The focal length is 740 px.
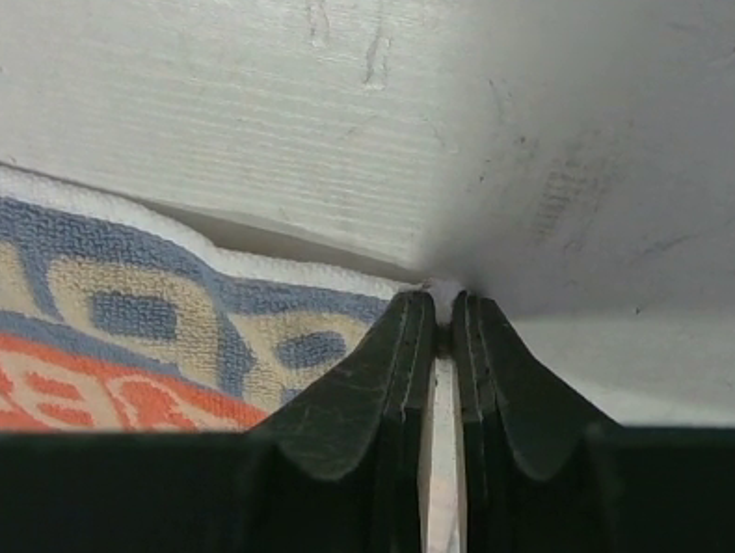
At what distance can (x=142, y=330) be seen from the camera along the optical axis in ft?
0.601

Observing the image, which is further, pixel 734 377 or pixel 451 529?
pixel 451 529

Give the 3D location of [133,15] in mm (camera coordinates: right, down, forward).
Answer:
(-38, -42, 119)

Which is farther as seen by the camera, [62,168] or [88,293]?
[88,293]

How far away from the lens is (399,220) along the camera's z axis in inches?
5.40

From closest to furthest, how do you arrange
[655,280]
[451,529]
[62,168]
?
1. [655,280]
2. [62,168]
3. [451,529]

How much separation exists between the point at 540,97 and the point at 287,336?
0.279 ft

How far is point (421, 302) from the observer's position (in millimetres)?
135

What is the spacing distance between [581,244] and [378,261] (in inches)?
1.60

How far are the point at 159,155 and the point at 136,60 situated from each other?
0.84 inches

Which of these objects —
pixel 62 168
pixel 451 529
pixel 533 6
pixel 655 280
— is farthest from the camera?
pixel 451 529

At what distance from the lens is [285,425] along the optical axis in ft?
0.271

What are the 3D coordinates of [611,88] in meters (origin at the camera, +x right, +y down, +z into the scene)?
(0.036, -0.028, 0.104)

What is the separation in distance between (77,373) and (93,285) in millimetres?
45

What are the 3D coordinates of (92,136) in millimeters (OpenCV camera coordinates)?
(-52, -27, 143)

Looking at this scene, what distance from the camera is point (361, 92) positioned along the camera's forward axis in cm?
11.7

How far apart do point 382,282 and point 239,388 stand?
6.2 cm

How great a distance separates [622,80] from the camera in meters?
0.102

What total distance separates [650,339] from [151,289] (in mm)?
107

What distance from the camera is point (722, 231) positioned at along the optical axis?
0.118 metres

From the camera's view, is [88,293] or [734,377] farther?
[88,293]

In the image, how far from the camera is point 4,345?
0.208 meters

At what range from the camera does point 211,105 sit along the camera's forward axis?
0.129 meters
